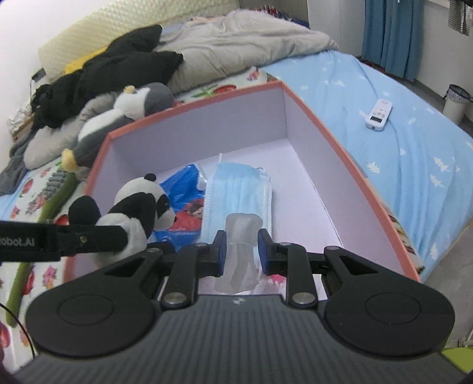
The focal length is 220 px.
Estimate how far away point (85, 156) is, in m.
0.37
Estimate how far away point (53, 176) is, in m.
0.41
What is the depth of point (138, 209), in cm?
17.0
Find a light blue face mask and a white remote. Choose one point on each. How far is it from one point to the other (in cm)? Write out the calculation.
Light blue face mask: at (239, 189), depth ≈ 30.6 cm
White remote: at (379, 114), depth ≈ 39.3 cm
Gap in the image plane ≈ 34.5 cm
Depth gap = 39.3 - 30.6 = 8.7 cm
Distance = √(gap in the image plane² + depth gap²) = √(34.5² + 8.7²) = 35.6 cm
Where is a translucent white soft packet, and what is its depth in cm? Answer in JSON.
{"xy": [241, 248], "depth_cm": 14.7}
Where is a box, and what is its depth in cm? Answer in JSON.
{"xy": [327, 167], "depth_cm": 24.4}
